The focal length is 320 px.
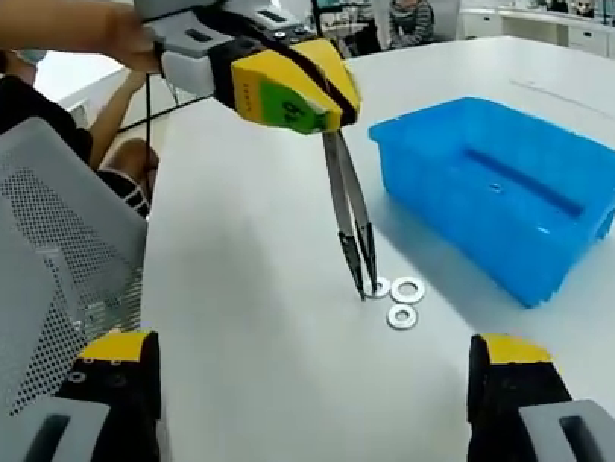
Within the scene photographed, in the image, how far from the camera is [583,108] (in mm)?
300

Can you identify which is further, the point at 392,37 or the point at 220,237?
the point at 392,37

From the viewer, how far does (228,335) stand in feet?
0.562

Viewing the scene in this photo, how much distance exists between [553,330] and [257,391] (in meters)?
0.150

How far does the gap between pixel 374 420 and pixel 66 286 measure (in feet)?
0.792

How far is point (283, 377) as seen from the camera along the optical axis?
145 mm

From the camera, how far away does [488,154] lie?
250 millimetres

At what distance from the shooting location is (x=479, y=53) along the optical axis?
0.627m

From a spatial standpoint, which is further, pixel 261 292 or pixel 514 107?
pixel 514 107

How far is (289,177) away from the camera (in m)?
0.302

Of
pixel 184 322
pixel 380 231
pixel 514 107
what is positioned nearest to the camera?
pixel 184 322

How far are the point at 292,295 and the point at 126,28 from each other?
0.709 feet

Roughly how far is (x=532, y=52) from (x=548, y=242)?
2.830 ft

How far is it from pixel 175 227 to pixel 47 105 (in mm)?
603

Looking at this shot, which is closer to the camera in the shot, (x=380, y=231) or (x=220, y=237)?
(x=380, y=231)

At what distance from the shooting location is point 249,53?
11.9 cm

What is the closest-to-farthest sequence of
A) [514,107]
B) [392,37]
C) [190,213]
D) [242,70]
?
1. [242,70]
2. [190,213]
3. [514,107]
4. [392,37]

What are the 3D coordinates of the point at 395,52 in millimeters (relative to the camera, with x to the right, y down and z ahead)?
(240, -481, 751)

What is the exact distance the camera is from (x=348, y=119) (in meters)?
0.114

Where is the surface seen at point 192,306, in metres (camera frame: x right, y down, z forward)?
(-0.074, 0.049, 0.193)

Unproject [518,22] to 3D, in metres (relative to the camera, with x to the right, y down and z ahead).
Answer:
(2.056, -1.956, 2.104)

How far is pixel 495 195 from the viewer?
0.134m

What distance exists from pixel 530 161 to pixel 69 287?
0.387 m
